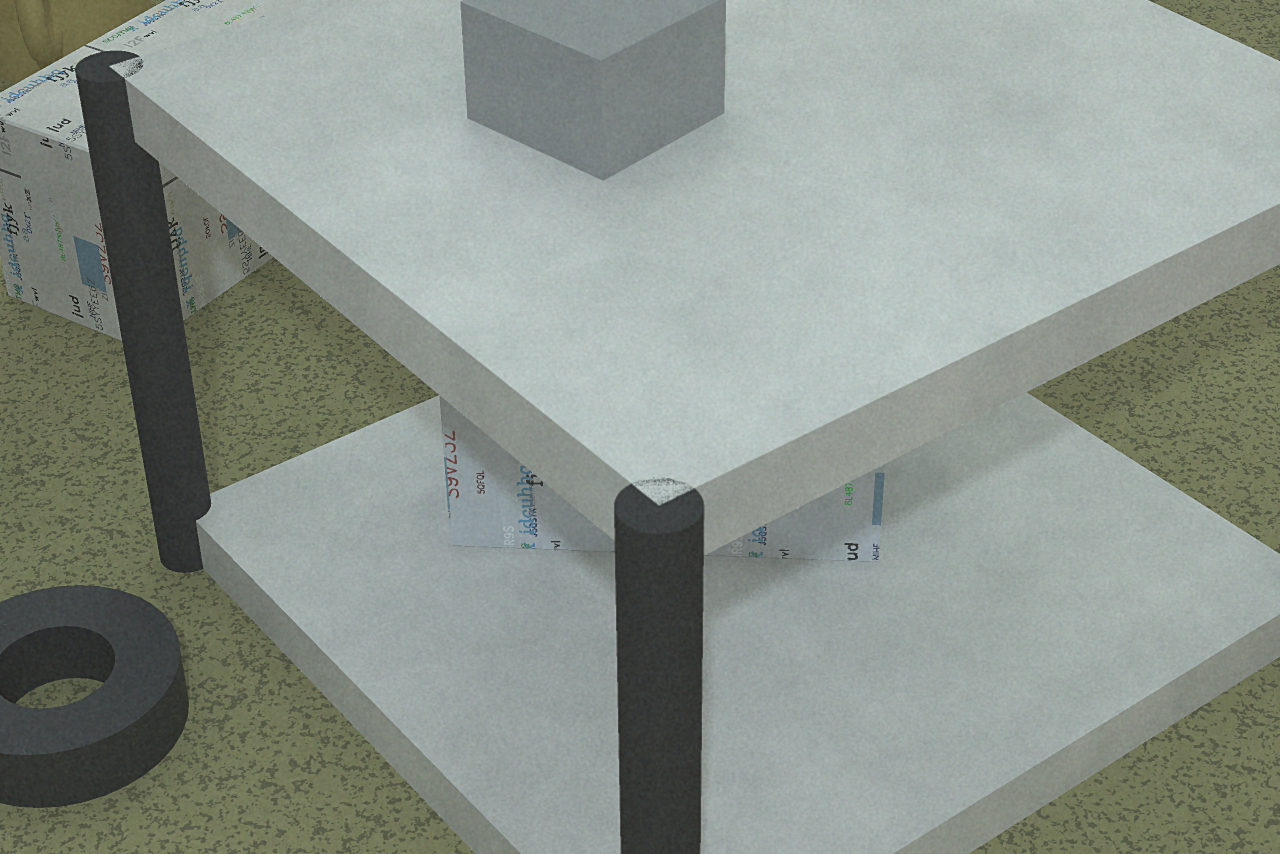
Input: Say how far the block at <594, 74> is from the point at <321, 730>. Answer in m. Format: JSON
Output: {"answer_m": 0.202}
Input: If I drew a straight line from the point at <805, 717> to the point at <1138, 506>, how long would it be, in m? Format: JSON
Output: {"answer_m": 0.132}
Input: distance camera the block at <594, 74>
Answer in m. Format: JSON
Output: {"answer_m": 0.510}
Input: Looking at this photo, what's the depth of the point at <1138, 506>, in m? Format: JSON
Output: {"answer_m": 0.653}
